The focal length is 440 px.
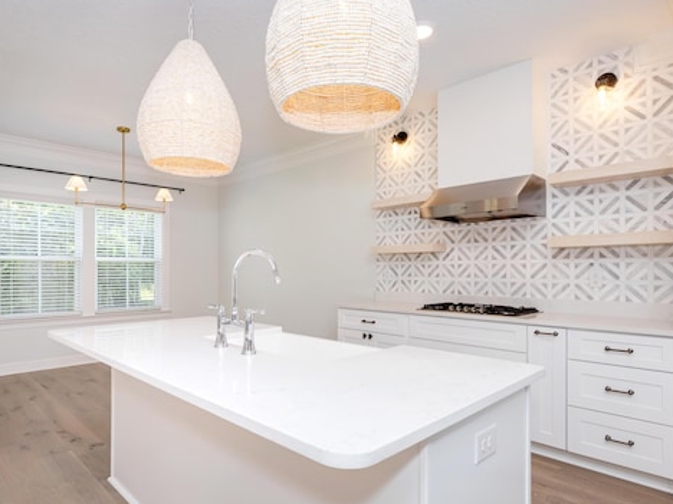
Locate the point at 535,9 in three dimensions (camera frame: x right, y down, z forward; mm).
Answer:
(1105, -1350, 2508)

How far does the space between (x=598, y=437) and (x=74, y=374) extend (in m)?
4.96

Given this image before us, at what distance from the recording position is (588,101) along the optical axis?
3.12m

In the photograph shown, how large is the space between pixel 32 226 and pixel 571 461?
5.59m

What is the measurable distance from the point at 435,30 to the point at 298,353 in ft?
6.86

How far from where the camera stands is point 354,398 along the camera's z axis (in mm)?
1192

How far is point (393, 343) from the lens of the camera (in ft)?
11.6

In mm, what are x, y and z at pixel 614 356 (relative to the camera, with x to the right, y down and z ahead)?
(1554, 590, 2472)

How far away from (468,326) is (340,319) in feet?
4.21

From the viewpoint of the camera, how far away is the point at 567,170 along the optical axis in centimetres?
319

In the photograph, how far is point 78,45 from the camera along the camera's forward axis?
279cm

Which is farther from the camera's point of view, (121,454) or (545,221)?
(545,221)

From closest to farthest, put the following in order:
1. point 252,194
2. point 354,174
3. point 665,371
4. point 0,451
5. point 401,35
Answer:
point 401,35
point 665,371
point 0,451
point 354,174
point 252,194

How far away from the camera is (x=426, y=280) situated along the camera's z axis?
4.02m

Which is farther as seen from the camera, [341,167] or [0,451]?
[341,167]

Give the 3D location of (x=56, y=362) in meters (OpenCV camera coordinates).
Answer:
(-3.27, 1.30, 4.97)

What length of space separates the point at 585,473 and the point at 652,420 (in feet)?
1.65

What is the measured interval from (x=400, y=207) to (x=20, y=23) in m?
3.03

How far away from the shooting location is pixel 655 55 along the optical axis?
284cm

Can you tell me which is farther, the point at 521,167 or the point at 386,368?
the point at 521,167

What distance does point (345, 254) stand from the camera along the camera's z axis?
15.5 feet

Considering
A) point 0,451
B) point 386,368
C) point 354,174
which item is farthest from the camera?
point 354,174

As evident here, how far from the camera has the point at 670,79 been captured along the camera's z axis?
2.79m
